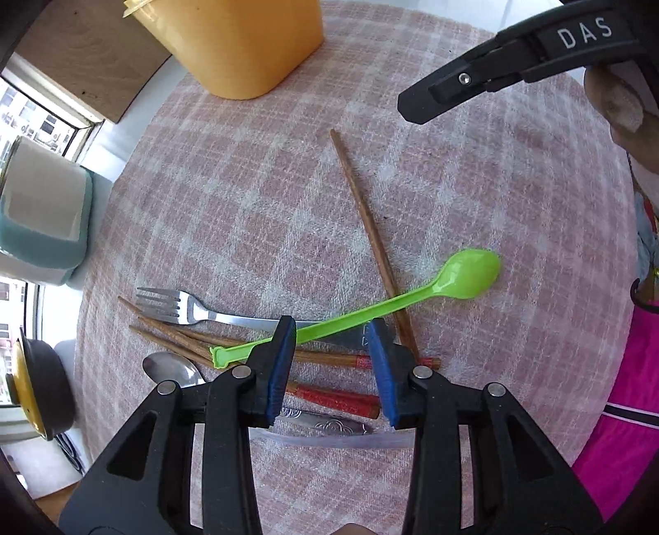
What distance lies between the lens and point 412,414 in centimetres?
6.3

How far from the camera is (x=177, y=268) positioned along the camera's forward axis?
161 mm

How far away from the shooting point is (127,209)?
182 millimetres

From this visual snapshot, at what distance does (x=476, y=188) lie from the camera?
0.453ft

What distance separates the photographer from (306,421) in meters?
0.13

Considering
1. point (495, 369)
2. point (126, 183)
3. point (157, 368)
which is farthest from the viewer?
point (126, 183)

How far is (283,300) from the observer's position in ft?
0.48

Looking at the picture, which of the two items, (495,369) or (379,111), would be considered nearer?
(495,369)

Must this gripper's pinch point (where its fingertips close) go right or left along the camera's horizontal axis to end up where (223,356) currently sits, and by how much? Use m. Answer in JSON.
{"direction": "left", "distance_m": 0.062}

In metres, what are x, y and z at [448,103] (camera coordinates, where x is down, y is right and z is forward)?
(-0.069, 0.052, 0.088)

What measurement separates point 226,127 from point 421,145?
15.2cm

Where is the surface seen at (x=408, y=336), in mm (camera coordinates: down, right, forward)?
(42, 43, 131)

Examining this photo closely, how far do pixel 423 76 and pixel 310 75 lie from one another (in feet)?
0.31

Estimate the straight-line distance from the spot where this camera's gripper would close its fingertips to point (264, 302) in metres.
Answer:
0.04

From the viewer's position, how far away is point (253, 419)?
2.50 inches

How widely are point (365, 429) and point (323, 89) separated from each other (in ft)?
0.79

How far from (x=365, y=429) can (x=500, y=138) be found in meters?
0.22

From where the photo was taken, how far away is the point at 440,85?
0.267ft

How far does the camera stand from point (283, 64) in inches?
6.31

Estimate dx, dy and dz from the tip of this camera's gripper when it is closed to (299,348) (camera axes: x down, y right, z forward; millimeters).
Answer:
(17, -18, 10)

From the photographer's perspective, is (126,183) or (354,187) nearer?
(354,187)

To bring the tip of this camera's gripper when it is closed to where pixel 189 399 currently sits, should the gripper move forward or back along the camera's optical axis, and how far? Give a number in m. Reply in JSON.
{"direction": "back", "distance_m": 0.067}

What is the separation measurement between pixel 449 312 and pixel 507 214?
75 mm

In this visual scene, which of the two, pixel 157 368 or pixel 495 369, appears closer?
pixel 495 369

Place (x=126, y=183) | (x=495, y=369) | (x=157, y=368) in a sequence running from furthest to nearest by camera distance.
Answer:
(x=126, y=183) > (x=157, y=368) > (x=495, y=369)

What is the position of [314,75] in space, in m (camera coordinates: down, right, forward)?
(-0.155, -0.014, 0.173)

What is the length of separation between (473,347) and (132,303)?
0.26 m
